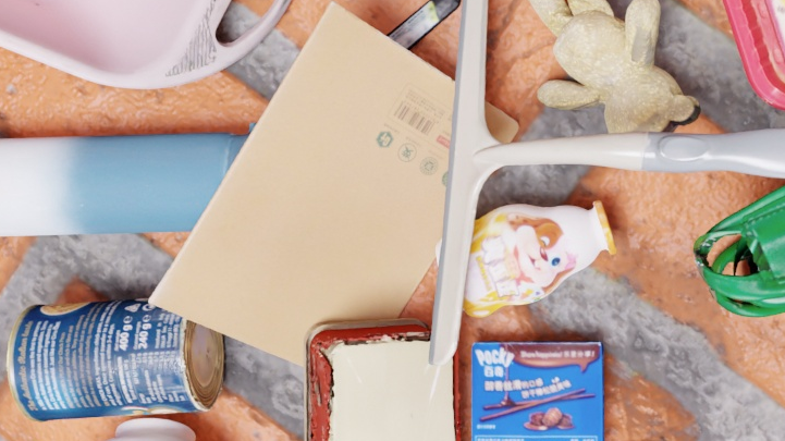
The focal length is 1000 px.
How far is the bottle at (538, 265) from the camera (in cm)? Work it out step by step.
Edges: (466, 273), (611, 231)
True span ≈ 9.4 cm
Apparent span = √((611 - 466)² + (273 - 231)²) = 151 px
Depth = focal length · true span / apparent span = 1000 · 9.4 / 151 = 62.3 cm
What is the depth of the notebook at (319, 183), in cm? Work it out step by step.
Edges: (424, 62), (249, 346)
True span ≈ 20.6 cm
Apparent span = √((424 - 249)² + (346 - 62)²) = 334 px
Depth = focal length · true span / apparent span = 1000 · 20.6 / 334 = 61.7 cm
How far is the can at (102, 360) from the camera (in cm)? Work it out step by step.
Edges: (6, 364), (225, 352)
True span ≈ 13.9 cm
Apparent span = √((225 - 6)² + (364 - 352)²) = 219 px
Depth = focal length · true span / apparent span = 1000 · 13.9 / 219 = 63.5 cm
